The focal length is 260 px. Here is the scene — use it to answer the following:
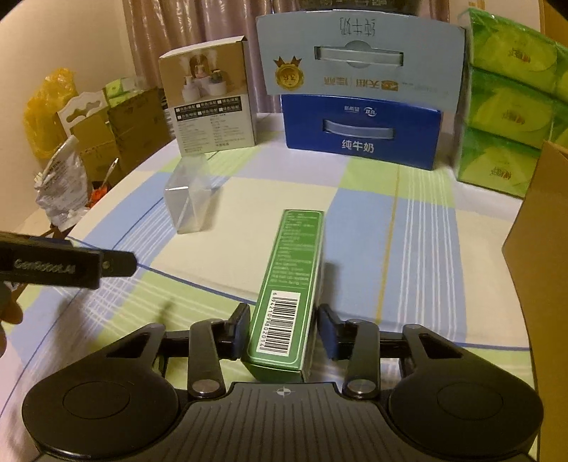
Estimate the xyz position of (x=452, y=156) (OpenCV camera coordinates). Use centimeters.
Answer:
(25.4, -13.4, 32.5)

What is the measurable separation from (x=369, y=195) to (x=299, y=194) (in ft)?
0.264

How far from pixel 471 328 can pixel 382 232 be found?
0.125 meters

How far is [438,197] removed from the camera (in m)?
0.280

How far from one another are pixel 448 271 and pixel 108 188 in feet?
3.589

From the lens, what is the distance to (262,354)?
0.391ft

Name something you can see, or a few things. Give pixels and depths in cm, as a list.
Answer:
- green box (288, 284): 14.6 cm

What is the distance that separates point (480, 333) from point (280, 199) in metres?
0.244

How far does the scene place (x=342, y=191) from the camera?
30.1 centimetres

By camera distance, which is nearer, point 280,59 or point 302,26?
point 302,26

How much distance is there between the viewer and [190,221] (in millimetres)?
262

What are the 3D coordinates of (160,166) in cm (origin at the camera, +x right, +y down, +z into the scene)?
(-20.7, -13.4, 40.2)

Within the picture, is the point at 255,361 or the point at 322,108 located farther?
the point at 322,108

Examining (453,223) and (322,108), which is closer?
(453,223)

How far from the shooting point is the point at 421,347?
70 mm

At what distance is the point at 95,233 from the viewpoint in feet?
0.959

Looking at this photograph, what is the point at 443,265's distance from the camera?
209mm

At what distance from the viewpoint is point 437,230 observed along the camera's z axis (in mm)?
241
